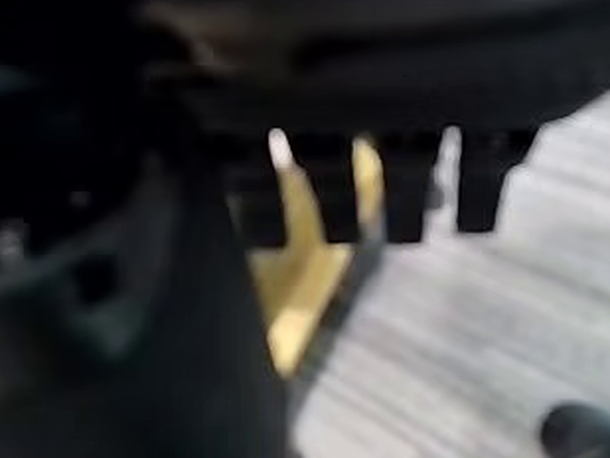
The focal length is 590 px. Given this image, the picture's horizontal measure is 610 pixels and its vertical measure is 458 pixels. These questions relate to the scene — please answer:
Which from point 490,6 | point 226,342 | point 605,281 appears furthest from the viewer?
point 605,281

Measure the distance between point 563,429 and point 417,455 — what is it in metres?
0.14

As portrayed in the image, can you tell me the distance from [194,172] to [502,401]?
525 mm

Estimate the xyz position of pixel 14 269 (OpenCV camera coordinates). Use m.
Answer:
(-0.038, 0.005, 0.088)

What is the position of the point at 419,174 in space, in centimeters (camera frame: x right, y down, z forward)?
(2.4, -1.2, 12.4)

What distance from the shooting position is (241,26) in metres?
0.06

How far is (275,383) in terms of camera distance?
0.337 feet

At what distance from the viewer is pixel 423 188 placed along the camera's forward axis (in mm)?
134

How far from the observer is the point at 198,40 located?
67mm

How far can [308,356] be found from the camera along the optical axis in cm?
66.6

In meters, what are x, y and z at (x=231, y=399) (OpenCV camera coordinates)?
(-0.010, 0.023, 0.085)

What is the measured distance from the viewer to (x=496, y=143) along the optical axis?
4.45 inches

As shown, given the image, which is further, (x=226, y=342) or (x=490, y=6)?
(x=226, y=342)

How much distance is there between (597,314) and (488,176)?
17.80 inches

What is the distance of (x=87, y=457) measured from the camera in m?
0.09

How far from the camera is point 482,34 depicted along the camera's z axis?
0.06 meters

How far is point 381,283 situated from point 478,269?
108 millimetres

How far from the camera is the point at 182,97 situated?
3.39 inches

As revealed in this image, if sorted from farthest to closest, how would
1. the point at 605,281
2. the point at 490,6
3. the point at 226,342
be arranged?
the point at 605,281 > the point at 226,342 > the point at 490,6

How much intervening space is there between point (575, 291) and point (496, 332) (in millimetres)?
85

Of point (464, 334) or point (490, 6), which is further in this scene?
point (464, 334)

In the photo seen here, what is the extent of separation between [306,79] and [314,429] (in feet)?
2.00

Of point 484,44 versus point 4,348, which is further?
point 4,348
